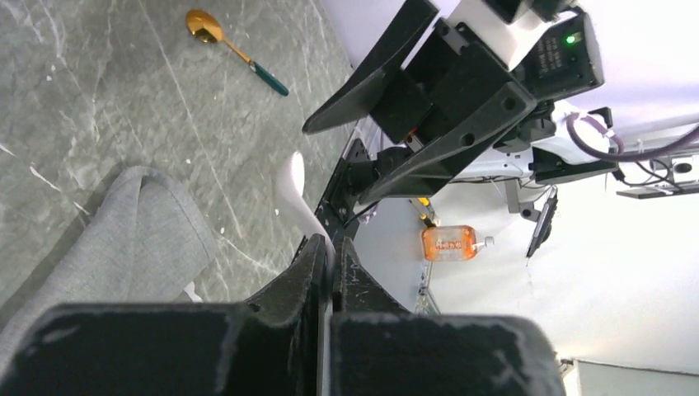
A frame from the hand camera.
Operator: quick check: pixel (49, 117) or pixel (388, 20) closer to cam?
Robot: pixel (49, 117)
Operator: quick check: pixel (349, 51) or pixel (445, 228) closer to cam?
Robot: pixel (349, 51)
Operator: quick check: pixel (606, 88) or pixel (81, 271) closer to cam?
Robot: pixel (81, 271)
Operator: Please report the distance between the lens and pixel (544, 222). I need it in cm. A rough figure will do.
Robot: 86
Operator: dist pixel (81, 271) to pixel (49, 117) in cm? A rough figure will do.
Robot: 14
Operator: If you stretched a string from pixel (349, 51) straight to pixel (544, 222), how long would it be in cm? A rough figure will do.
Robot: 62
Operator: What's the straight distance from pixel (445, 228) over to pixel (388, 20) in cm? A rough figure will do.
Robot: 60
